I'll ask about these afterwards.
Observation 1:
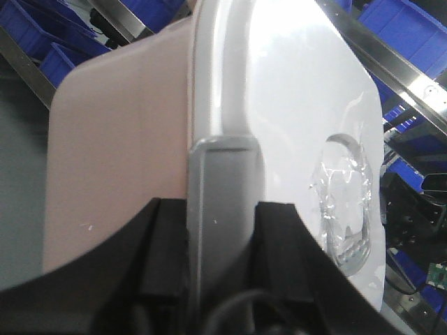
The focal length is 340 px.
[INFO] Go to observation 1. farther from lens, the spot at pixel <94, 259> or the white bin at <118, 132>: the white bin at <118, 132>
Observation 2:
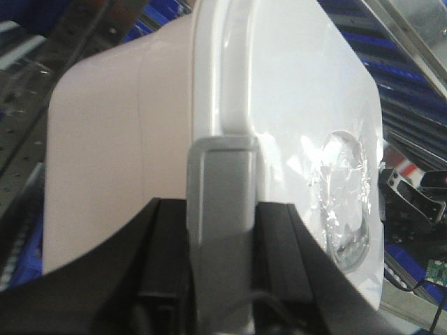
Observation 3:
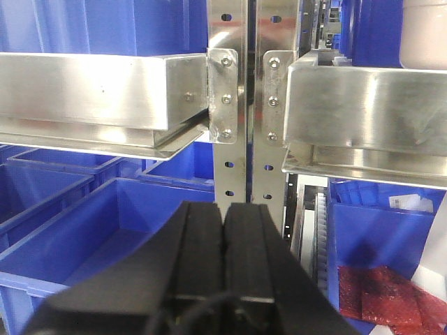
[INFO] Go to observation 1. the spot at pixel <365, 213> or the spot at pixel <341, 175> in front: the spot at pixel <341, 175>
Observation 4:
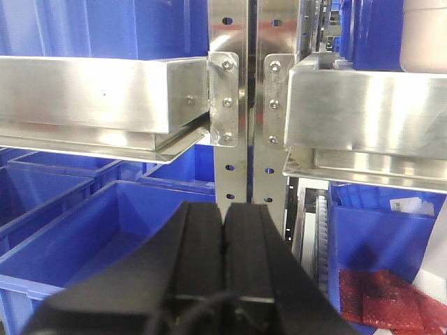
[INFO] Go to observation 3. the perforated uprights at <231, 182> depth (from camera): 521 millimetres
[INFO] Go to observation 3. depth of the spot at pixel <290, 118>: 288 millimetres
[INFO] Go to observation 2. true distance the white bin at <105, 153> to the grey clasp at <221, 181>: 79 millimetres
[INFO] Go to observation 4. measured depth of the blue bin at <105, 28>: 408 millimetres
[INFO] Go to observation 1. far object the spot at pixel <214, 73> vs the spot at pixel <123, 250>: the spot at pixel <214, 73>
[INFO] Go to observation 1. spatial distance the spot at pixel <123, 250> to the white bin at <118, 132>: 87 millimetres
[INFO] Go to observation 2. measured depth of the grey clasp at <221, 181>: 98 millimetres
